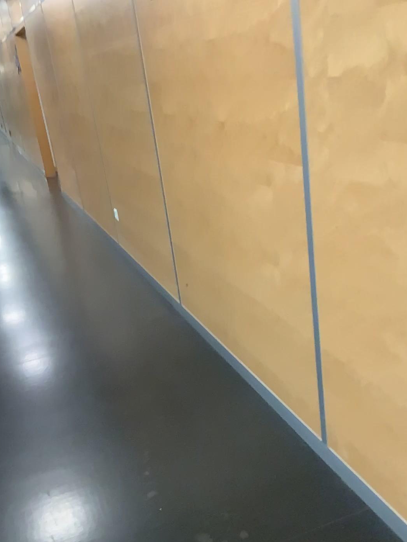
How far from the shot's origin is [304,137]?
72.9 inches

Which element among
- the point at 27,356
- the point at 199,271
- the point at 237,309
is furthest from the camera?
the point at 27,356

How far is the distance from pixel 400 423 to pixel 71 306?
8.98 feet

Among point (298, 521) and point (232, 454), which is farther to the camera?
point (232, 454)

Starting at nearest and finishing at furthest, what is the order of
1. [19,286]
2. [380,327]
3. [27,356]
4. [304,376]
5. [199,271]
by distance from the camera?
[380,327] < [304,376] < [199,271] < [27,356] < [19,286]

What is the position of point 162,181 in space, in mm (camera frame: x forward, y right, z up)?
(3405, -227, 487)

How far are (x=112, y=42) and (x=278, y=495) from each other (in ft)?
9.18

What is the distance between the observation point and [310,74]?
1.74 m

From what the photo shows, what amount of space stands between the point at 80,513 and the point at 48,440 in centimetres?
53

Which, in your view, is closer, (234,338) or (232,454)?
(232,454)

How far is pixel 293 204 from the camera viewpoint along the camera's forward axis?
2.02m

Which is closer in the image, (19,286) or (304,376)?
(304,376)

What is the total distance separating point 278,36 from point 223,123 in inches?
23.3

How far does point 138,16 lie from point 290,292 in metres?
1.73

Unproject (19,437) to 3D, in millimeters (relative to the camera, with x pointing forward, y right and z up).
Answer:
(2620, -786, -712)

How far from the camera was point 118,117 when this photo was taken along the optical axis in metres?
4.04

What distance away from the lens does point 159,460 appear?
2350mm

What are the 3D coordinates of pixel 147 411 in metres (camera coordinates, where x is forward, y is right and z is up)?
(2.71, -0.25, -0.62)

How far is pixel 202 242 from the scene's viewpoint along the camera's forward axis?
2983 millimetres

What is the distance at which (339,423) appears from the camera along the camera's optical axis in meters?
2.04

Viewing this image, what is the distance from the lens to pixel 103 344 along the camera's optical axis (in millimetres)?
3425

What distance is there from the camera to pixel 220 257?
280cm

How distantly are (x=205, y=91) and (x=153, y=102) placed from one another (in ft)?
2.58
